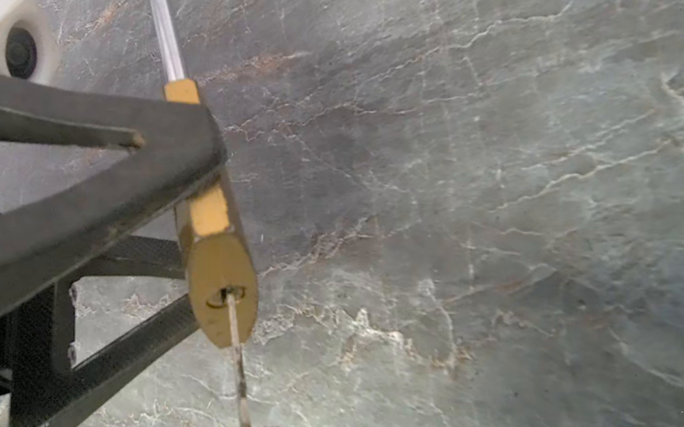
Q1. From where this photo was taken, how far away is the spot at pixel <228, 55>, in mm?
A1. Somewhere near 237 millimetres.

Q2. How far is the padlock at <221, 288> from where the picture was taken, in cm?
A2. Somewhere near 10.5 centimetres.

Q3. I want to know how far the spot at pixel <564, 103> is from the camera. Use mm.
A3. 163 millimetres.

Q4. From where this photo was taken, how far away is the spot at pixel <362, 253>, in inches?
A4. Somewhere near 7.1 inches.

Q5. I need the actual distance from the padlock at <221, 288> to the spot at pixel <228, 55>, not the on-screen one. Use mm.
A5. 166 millimetres or so.

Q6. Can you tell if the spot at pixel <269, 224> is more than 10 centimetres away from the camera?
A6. Yes

